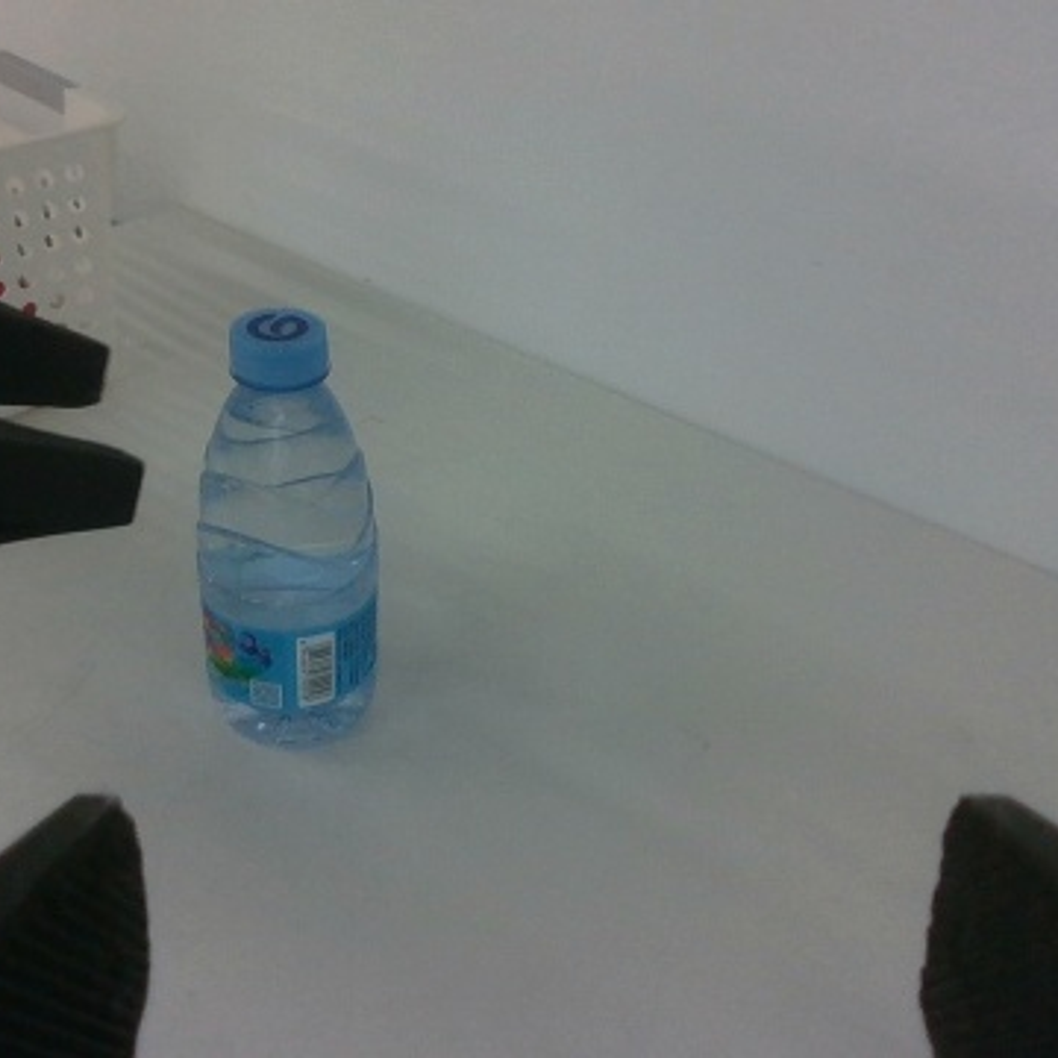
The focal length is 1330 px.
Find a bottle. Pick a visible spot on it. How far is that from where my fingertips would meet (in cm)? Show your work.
Where the fingertips would meet: at (549, 883), depth ≈ 11.9 cm
Bottle: at (283, 530), depth ≈ 44.3 cm
Forward = object depth - fingertip depth = 44.3 - 11.9 = 32.4 cm
Right of the fingertips ≈ -7.1 cm
Down from the fingertips ≈ -3.1 cm
Straight-line distance = sqrt(forward^2 + right^2 + down^2) = sqrt(32.4^2 + (-7.1)^2 + (-3.1)^2) = 33.3 cm
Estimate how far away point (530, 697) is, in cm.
54.5
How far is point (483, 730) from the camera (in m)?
0.53
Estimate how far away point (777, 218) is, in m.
0.65
